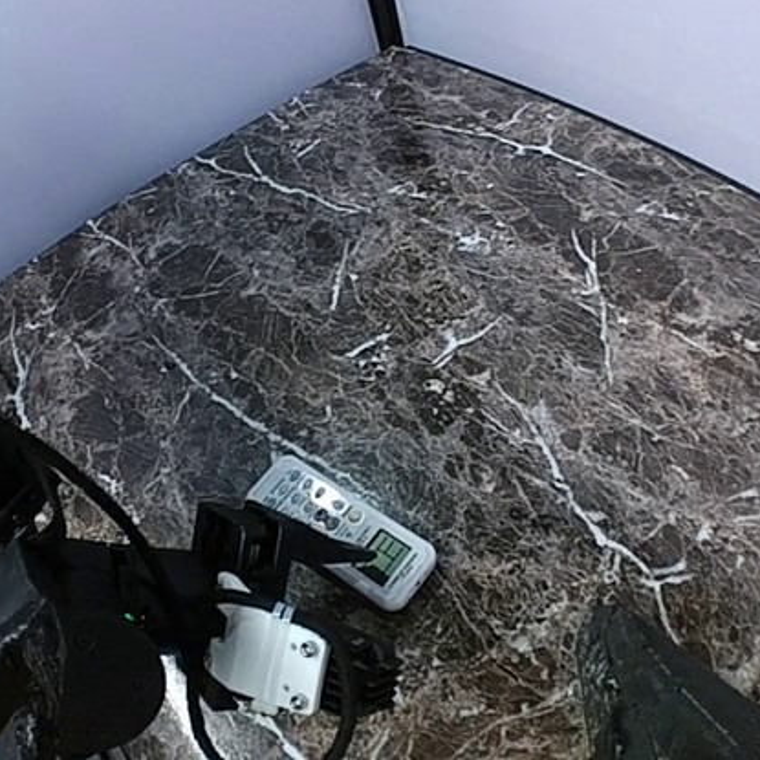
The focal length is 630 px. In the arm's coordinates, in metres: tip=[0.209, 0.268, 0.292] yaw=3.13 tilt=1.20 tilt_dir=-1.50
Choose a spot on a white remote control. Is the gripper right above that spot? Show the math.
White remote control: at (292, 486)
Where the gripper would land: (431, 746)
Error right in the picture ≈ -0.079 m
Error up in the picture ≈ 0.176 m
Picture right, in the arm's axes = (cos(yaw), sin(yaw)) = (cos(3.13), sin(3.13)) = (-1.000, 0.012)
Picture up, in the arm's axes = (-sin(yaw), cos(yaw)) = (-0.012, -1.000)
Move = error right × picture right + error up × picture up = -0.079 × (-1.000, 0.012) + 0.176 × (-0.012, -1.000) = (0.077, -0.177) m
New position = tip + move = (0.209, 0.268) + (0.077, -0.177) = (0.286, 0.091) m
Length of the move = √(0.077² + (-0.177)²) = 0.193 m
Lined up (within 0.02 m)? 0.193 ≥ 0.02, so no
